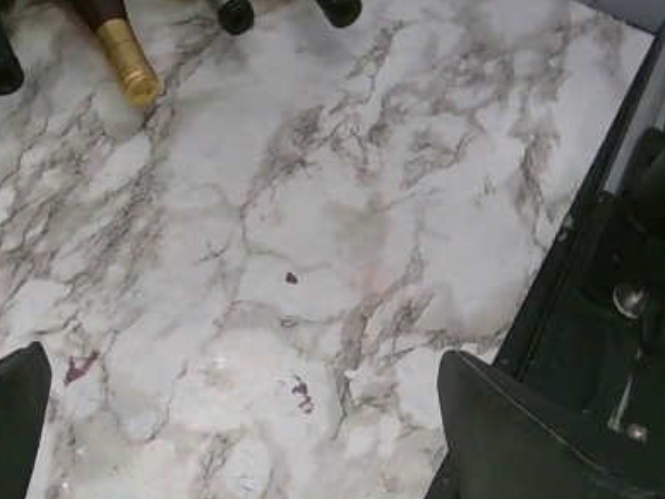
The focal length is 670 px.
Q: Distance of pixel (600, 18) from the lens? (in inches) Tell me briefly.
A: Pixel (600, 18) appears at a camera distance of 27.3 in.
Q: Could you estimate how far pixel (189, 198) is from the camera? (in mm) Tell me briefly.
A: Pixel (189, 198) has a depth from the camera of 473 mm.
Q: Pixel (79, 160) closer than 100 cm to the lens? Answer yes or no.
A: yes
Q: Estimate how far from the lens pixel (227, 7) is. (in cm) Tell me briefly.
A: The z-distance from the camera to pixel (227, 7) is 52.0 cm.
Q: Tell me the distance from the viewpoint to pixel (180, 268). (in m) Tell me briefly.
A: Looking through the camera, pixel (180, 268) is about 0.439 m away.
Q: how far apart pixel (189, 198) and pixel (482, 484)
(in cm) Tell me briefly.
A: Measured point to point, pixel (189, 198) and pixel (482, 484) are 38.3 cm apart.
